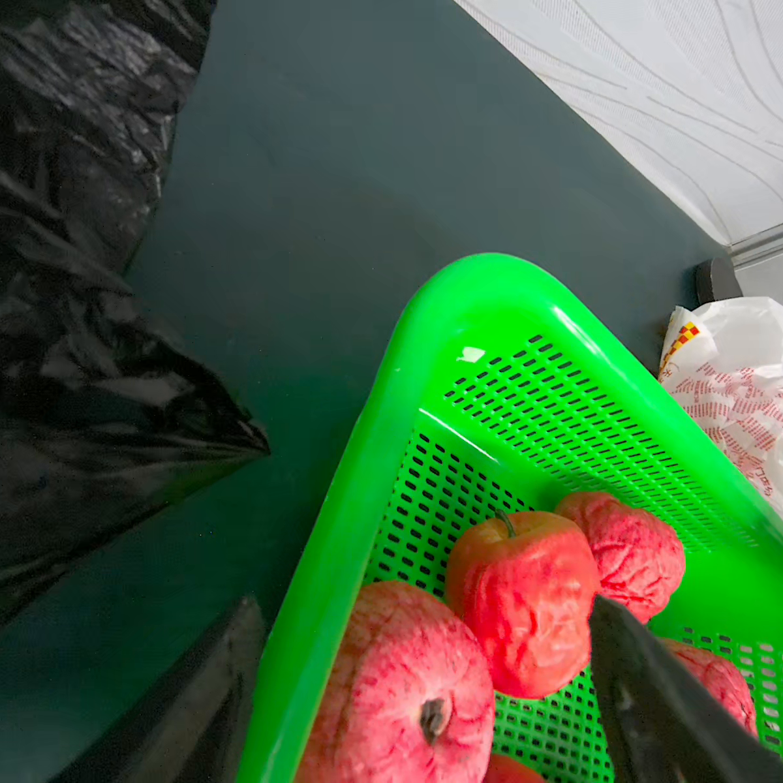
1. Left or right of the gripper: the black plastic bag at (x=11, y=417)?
It's left for the black plastic bag at (x=11, y=417).
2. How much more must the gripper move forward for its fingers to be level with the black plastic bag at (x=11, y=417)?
Estimated 3 cm.
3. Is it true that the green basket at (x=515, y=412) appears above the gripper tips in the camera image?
Yep.
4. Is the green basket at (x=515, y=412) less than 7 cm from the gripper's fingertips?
Nope
